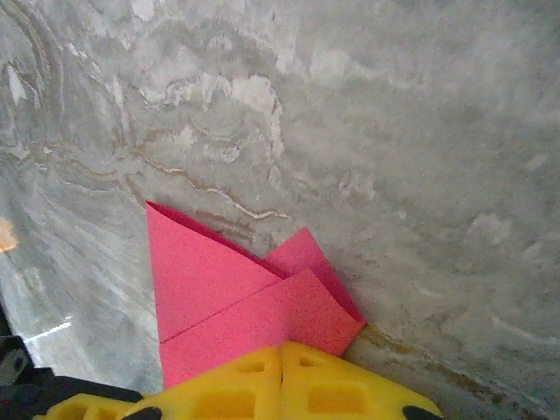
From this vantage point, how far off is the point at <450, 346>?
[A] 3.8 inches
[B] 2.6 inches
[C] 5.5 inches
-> [B]
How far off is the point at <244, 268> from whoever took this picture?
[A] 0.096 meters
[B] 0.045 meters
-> [A]
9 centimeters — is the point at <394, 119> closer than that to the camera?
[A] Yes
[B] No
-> [A]
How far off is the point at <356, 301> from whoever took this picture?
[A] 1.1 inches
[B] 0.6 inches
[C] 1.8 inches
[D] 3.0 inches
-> [D]
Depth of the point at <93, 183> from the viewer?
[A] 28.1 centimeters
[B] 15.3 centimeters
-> [B]
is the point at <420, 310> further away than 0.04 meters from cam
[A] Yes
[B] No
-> [A]
